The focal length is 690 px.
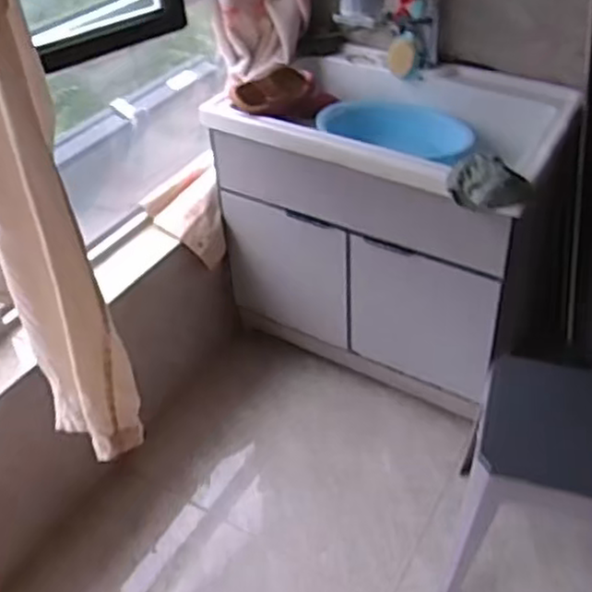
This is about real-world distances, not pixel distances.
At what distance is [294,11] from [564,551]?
4.741ft

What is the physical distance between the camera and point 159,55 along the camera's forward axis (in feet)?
6.527

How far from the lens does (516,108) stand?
5.131 ft

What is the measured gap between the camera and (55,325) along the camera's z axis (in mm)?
712

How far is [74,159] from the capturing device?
1.862 meters

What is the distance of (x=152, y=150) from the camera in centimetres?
206.3

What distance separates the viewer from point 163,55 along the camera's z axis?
1.998 m

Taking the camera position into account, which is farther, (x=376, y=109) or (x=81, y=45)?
(x=376, y=109)

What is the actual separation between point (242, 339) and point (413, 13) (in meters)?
1.016

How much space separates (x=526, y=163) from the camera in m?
1.402

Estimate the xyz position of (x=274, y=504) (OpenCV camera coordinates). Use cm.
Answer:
(-4.8, 51.0, 179.2)

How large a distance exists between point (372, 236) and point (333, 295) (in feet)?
0.754

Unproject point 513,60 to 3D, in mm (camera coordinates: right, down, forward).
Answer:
(526, -570, 1583)

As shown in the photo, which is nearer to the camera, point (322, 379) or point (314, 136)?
point (314, 136)

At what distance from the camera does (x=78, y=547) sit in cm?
165.2

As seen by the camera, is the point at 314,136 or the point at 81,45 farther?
the point at 314,136

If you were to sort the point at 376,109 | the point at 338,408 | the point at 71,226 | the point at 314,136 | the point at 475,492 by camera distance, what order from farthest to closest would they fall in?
1. the point at 338,408
2. the point at 376,109
3. the point at 314,136
4. the point at 475,492
5. the point at 71,226

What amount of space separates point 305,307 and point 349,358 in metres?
0.188

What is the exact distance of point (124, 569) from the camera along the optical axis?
176.7 cm

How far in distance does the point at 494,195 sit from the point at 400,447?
80.0 cm

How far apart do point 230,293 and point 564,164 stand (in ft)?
3.119

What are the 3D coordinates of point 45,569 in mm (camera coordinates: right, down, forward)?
(-528, 575, 1603)

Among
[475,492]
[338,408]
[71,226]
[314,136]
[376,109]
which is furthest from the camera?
[338,408]
